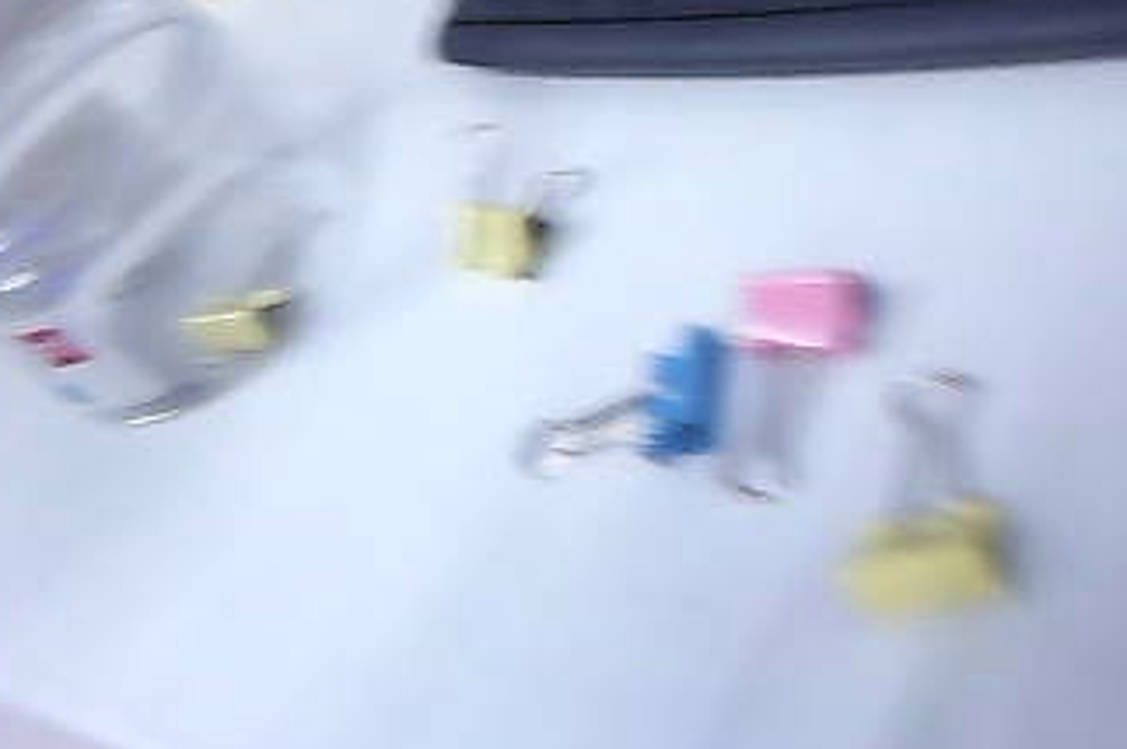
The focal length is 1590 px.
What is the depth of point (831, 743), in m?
0.255
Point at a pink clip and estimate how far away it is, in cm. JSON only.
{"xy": [796, 309], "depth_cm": 31.2}
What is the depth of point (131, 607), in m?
0.373
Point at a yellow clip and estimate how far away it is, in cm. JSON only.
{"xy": [243, 327], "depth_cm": 41.0}
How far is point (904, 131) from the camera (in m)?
0.344
